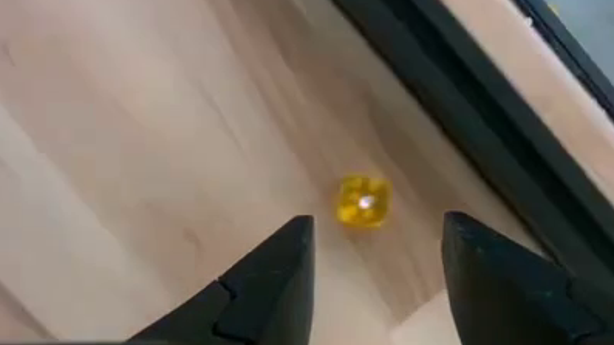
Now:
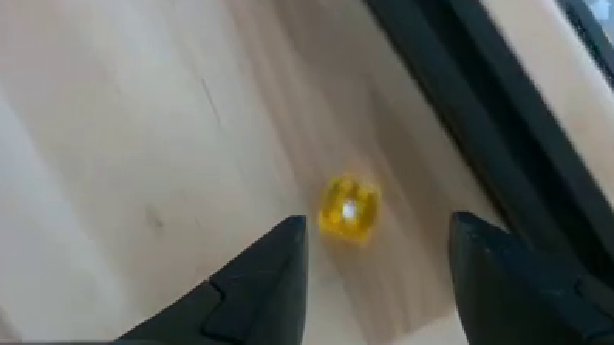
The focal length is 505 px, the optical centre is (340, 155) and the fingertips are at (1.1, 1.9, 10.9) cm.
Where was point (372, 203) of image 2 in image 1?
[383, 194]
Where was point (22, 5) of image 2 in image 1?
[39, 60]
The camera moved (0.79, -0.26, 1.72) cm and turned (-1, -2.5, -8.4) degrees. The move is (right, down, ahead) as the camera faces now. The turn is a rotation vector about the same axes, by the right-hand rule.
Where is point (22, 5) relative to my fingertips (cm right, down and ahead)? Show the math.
Same point in image 1: (39, 60)
Lens distortion: small
Without the rotation = (39, 60) rotated by (1, 2.5, 8.4) degrees = (84, 13)
Parallax in x = 84 − 22 = 62 px
Pixels from centre = 84 − 340 = -256 px
Depth = (focal length × move right − pixels from centre × move ahead) / parallax = (505 × 0.79 − (-256) × 1.72) / 62 = (398.95 − (-440.32)) / 62 = 839.27 / 62 = 13.5 cm
Right of the camera = (x − centre x) × depth / focal length = (22 − 340) × 13.5 / 505 = -8.5 cm
Down from the camera = (y − centre y) × depth / focal length = (5 − 155) × 13.5 / 505 = -4.0 cm
From the fingertips = (right, down, depth) − fingertips = (-8.5, -4.0, 13.5) − (1.1, 1.9, 10.9) = (-9.6, -5.9, 2.6) cm
Between the fingers? no
